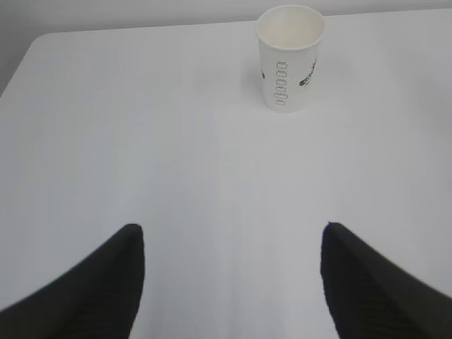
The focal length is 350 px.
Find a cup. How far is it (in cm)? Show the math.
Position in the image: (289, 57)
Endpoints: (259, 58), (317, 58)
Apparent size = 317 - 259 = 58 px
True size ≈ 6.9 cm
Distance = focal length × true size / apparent size = 350 × 6.9 / 58 = 41.6 cm
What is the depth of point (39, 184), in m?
0.439
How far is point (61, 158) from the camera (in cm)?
46.3
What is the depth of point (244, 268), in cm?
35.5
